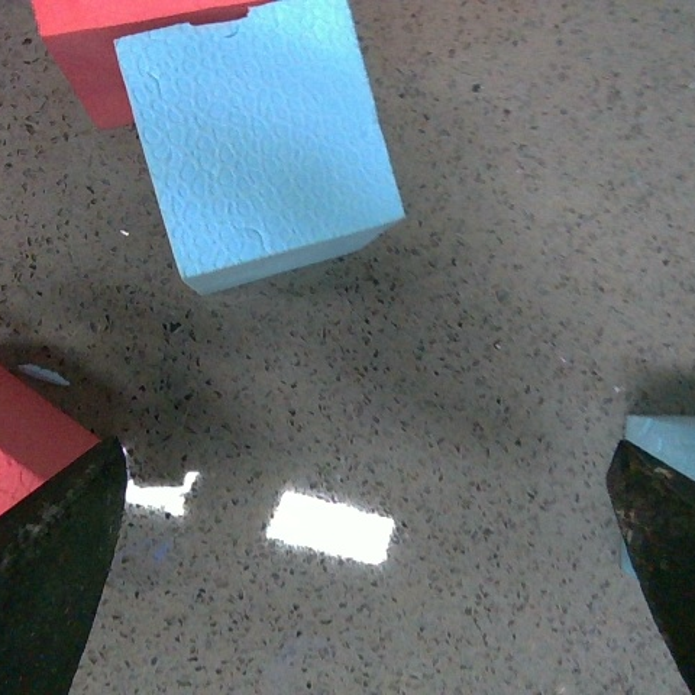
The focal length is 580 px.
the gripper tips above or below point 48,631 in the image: above
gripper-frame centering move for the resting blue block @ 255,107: left: 2.3 centimetres; up: 5.0 centimetres
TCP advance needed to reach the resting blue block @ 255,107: 6.8 centimetres
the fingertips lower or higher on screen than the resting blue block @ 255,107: lower
